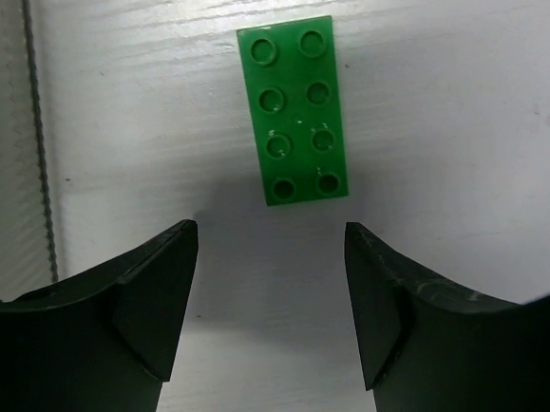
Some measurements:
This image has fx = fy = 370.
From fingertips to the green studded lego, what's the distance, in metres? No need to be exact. ~0.05 m
